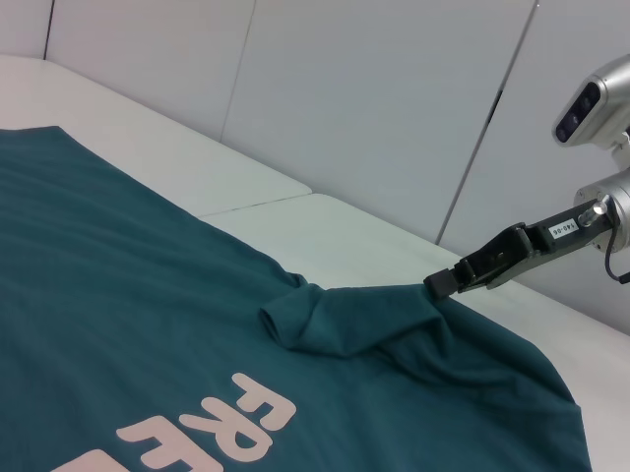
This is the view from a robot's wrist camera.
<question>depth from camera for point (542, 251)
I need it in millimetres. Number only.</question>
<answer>455</answer>
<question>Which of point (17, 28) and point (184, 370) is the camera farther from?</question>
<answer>point (17, 28)</answer>
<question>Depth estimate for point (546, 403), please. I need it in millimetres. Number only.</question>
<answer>415</answer>
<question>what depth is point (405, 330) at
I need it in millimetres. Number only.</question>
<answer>457</answer>
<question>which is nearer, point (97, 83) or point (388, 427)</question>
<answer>point (388, 427)</answer>
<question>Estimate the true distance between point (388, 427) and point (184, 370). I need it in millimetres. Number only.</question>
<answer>133</answer>
